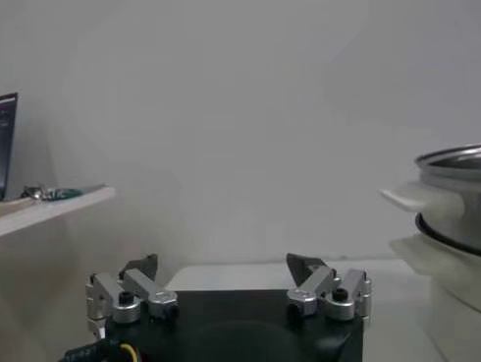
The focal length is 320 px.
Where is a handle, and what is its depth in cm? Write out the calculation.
Position in the image: (417, 198)
Opposite edges: (385, 190), (463, 209)
Span in pixels = √((463 − 385)² + (209 − 190)²) = 80 px
True span ≈ 8.1 cm
Depth = focal length × true span / span in pixels = 320 × 8.1 / 80 = 32.4 cm
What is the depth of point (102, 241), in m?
0.838
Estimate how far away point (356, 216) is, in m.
0.649
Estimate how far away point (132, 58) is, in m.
0.740
